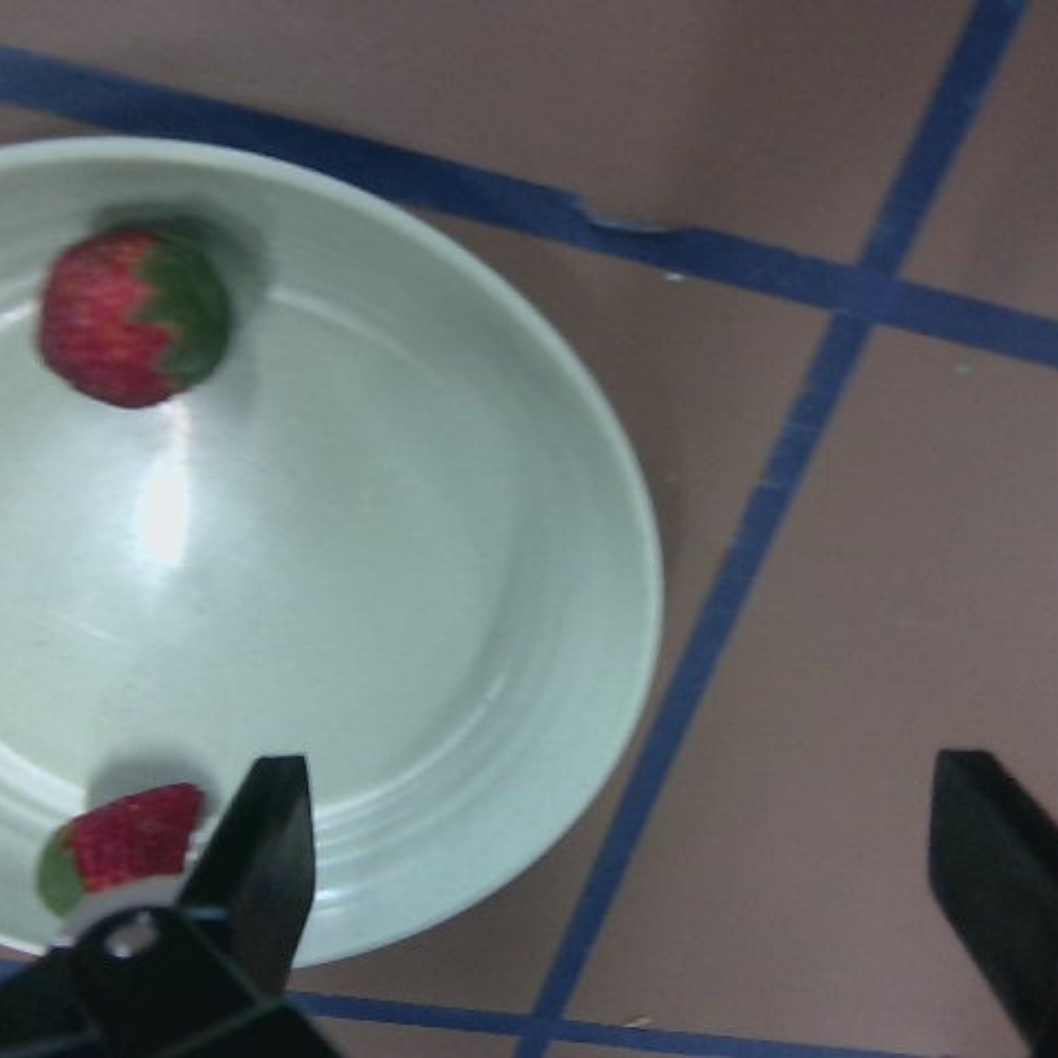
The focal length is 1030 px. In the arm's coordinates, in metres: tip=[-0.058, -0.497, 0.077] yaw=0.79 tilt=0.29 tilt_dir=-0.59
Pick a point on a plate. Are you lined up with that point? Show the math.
Plate: pixel (366, 556)
Where the gripper would land: (587, 561)
Gap right in the image ≈ -0.046 m
Gap up in the image ≈ 0.002 m
Image right, in the arm's axes = (cos(yaw), sin(yaw)) = (cos(0.79), sin(0.79)) = (0.704, 0.710)
Image up, in the arm's axes = (-sin(yaw), cos(yaw)) = (-0.710, 0.704)
Move = gap right · image right + gap up · image up = -0.046 · (0.704, 0.710) + 0.002 · (-0.710, 0.704) = (-0.034, -0.031) m
Goal = tip + move = (-0.058, -0.497) + (-0.034, -0.031) = (-0.092, -0.528) m
Distance to move = √((-0.034)² + (-0.031)²) = 0.046 m
Lined up (within 0.02 m)? 0.046 ≥ 0.02, so no
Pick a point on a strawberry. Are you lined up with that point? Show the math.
Strawberry: pixel (137, 314)
Where the gripper would land: (587, 561)
Gap right in the image ≈ -0.078 m
Gap up in the image ≈ 0.061 m
Image right, in the arm's axes = (cos(yaw), sin(yaw)) = (cos(0.79), sin(0.79)) = (0.704, 0.710)
Image up, in the arm's axes = (-sin(yaw), cos(yaw)) = (-0.710, 0.704)
Move = gap right · image right + gap up · image up = -0.078 · (0.704, 0.710) + 0.061 · (-0.710, 0.704) = (-0.098, -0.012) m
Goal = tip + move = (-0.058, -0.497) + (-0.098, -0.012) = (-0.156, -0.509) m
Distance to move = √((-0.098)² + (-0.012)²) = 0.099 m
Lined up (within 0.02 m)? 0.099 ≥ 0.02, so no
